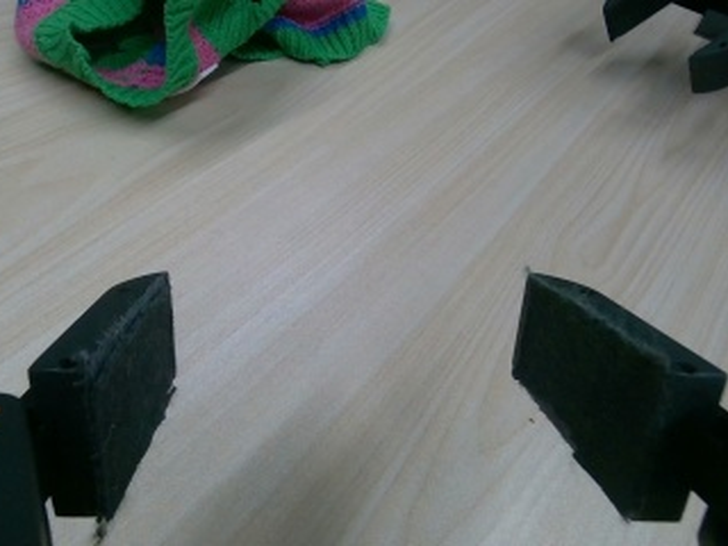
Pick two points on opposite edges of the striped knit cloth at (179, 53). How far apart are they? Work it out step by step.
True span ≈ 15.9 cm
Endpoints: (28, 53), (358, 53)
Span in pixels = 358 − 28 = 330 px
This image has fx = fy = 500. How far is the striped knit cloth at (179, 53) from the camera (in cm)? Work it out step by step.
Depth = focal length × true span ÷ span in pixels = 500 × 15.9 ÷ 330 = 24.1 cm
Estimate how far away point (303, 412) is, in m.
0.15
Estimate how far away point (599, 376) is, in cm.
7.5
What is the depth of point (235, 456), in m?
0.14
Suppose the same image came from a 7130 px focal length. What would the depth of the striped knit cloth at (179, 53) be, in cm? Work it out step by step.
Depth = focal length × true span ÷ span in pixels = 7130 × 15.9 ÷ 330 = 343.5 cm
